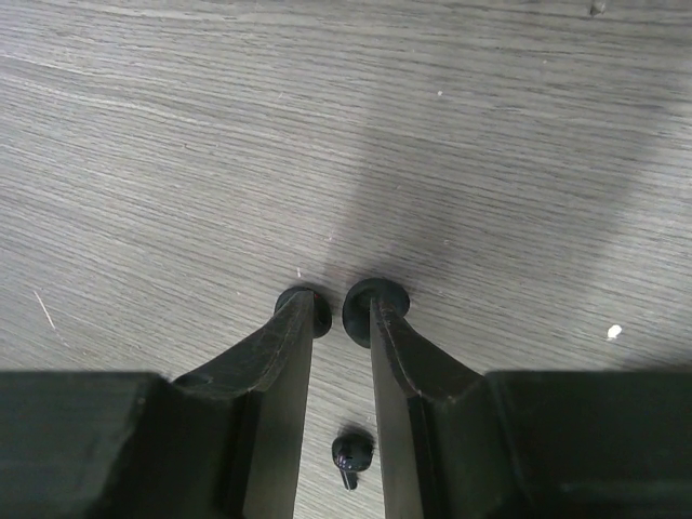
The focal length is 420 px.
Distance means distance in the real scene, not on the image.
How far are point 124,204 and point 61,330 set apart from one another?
3.91 inches

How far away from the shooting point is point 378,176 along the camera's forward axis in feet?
0.491

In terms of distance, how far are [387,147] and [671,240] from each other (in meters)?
0.091

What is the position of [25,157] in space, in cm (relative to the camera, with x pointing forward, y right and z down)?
(21.0, -16.1, -5.1)

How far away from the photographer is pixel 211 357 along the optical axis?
0.666 feet

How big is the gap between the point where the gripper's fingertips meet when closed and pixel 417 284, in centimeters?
3.1

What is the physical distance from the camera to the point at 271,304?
18.2 cm

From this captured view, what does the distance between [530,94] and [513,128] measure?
0.034 ft

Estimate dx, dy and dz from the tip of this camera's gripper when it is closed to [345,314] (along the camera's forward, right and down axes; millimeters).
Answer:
(11, 2, 3)

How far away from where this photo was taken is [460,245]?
0.481 feet

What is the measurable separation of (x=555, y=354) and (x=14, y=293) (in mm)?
284

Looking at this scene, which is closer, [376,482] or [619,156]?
[619,156]

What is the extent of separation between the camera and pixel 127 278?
0.683 feet

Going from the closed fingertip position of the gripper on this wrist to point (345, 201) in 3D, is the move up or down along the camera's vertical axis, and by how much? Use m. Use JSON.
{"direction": "up", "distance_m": 0.039}

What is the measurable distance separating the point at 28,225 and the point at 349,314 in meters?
0.187

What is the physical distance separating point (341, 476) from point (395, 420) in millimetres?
142

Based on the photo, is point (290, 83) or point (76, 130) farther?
point (76, 130)

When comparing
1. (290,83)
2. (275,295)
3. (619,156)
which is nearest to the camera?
(619,156)

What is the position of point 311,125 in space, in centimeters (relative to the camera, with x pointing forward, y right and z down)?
(15.3, -1.3, -4.8)

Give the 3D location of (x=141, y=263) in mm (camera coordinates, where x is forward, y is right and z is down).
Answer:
(202, -99, 2)

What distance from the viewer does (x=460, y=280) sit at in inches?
5.90

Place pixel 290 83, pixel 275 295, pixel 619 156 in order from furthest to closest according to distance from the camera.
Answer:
1. pixel 275 295
2. pixel 290 83
3. pixel 619 156

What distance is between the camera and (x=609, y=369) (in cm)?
14.0

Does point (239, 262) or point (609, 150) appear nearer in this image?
point (609, 150)

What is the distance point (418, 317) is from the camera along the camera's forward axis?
0.523 ft

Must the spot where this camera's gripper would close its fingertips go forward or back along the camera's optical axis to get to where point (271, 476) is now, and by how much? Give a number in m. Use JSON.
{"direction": "back", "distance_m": 0.073}

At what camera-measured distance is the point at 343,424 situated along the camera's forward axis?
0.186 meters
